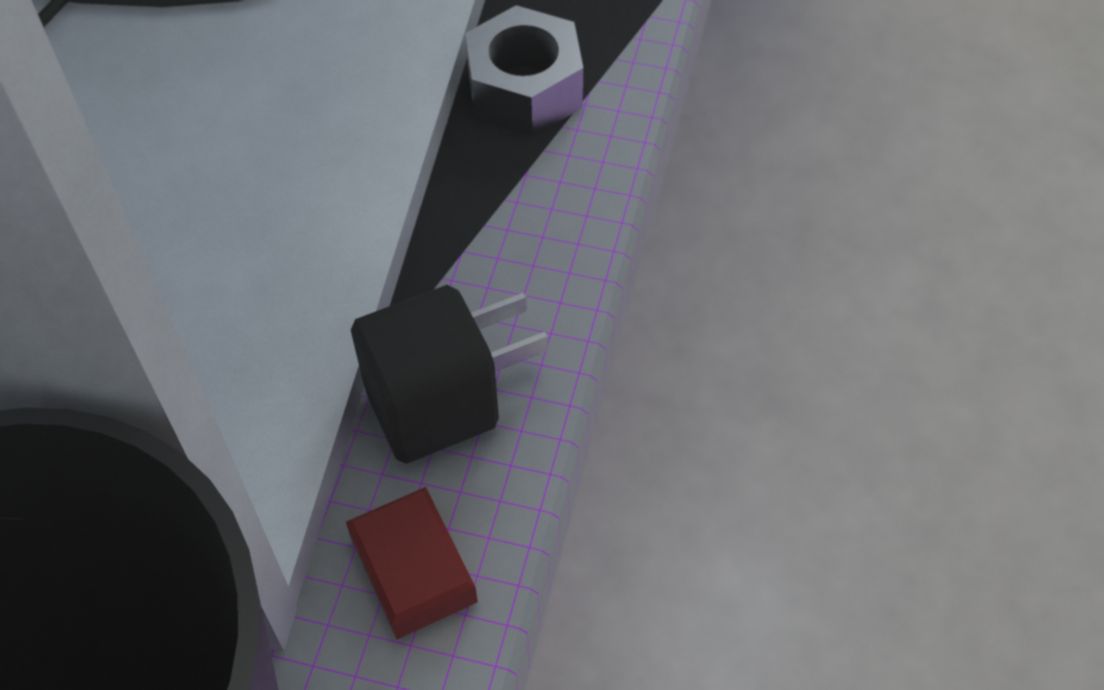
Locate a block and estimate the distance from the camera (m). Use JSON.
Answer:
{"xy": [411, 562], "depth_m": 0.312}

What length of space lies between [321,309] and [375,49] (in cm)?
9.3

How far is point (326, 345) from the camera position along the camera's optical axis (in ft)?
1.134

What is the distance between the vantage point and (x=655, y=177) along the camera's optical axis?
397 millimetres

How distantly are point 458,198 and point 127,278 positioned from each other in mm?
193

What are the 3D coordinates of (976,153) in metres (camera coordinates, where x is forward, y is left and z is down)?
(1.509, -0.472, -0.212)

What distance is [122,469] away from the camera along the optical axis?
0.727ft

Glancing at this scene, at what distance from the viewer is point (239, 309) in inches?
13.85

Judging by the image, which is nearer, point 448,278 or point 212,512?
point 212,512

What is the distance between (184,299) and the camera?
35.3 cm

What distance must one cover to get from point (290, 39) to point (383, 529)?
0.540 ft

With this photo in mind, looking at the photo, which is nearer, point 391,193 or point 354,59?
point 391,193

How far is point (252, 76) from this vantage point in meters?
0.396

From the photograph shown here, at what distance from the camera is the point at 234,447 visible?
12.99 inches

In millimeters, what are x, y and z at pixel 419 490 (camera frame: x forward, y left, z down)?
(323, 32, 35)

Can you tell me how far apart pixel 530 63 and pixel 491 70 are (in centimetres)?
2.6

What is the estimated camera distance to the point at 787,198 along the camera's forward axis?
147.7 cm

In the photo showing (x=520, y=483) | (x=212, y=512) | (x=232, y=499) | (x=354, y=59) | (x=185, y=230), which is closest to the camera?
(x=212, y=512)

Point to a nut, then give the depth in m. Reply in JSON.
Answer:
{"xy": [524, 48], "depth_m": 0.406}
